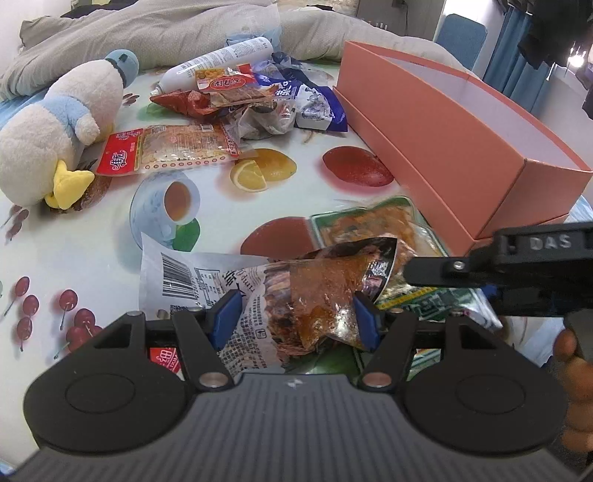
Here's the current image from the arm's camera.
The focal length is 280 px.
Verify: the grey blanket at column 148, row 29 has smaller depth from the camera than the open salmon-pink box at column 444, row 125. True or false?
false
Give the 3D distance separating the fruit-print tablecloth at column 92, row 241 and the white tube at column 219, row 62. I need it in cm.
It comes to 34.2 centimeters.
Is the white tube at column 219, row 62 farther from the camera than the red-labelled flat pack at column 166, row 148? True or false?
true
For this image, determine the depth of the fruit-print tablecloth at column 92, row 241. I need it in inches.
Depth: 7.5 inches.
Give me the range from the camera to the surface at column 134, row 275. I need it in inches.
It's roughly 7.0 inches from the lens.
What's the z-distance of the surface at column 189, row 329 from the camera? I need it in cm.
Maybe 8.1 centimeters.
